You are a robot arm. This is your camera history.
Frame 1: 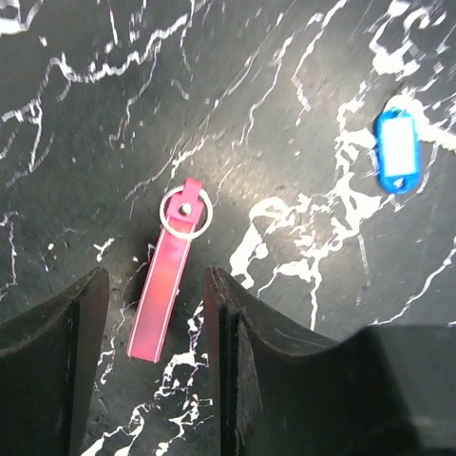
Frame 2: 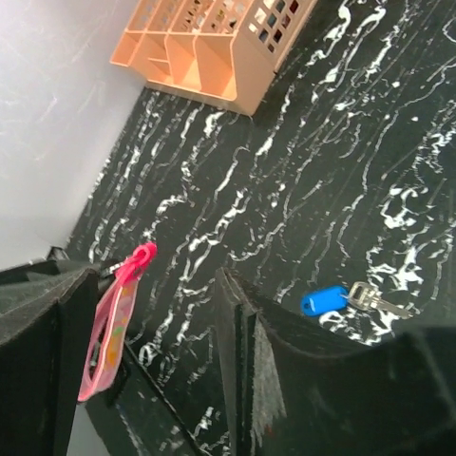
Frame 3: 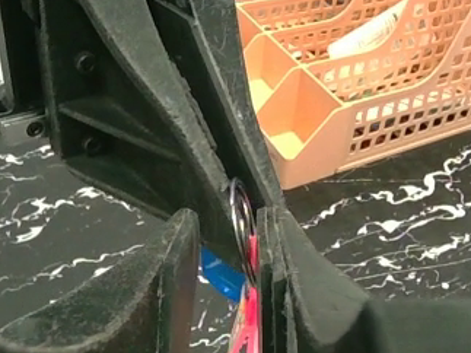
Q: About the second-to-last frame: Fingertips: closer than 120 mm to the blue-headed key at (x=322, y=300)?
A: no
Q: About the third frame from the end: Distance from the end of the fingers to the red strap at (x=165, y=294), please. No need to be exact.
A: About 59 mm straight-line.
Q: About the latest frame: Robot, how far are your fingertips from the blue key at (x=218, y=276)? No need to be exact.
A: The blue key at (x=218, y=276) is 30 mm away.
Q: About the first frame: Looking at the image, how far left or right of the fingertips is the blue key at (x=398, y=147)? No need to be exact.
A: 135 mm right, more or less.
